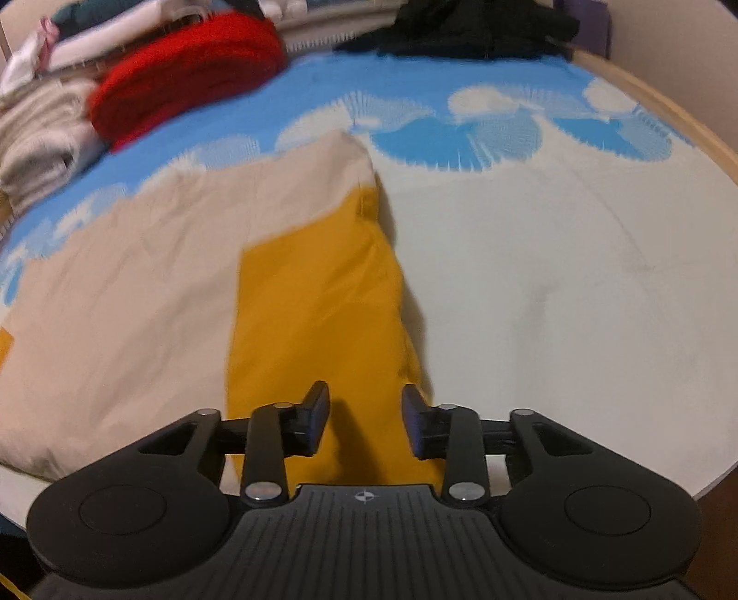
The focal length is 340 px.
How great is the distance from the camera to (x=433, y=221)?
1.053ft

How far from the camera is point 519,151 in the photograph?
38.5 centimetres

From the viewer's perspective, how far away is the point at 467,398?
217 millimetres

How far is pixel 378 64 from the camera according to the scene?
2.300 feet

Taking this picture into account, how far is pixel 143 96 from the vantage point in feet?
2.05

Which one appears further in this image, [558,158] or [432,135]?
[432,135]

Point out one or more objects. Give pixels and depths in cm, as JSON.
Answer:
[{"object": "red folded knit", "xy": [185, 79], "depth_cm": 63.1}]

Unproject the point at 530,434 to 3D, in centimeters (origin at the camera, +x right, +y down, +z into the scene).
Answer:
(4.0, 3.1, 7.5)

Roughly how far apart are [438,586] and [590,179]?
1.479 ft

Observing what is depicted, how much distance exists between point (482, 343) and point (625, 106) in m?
0.66

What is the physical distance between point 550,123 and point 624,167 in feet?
0.48

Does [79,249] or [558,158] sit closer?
[79,249]

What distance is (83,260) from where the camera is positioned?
263 mm

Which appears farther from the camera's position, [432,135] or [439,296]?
[432,135]

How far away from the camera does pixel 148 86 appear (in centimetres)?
60.5

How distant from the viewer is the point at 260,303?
218mm

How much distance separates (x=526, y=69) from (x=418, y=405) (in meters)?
0.85

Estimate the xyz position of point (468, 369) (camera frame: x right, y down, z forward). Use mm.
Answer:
(70, 41, 229)
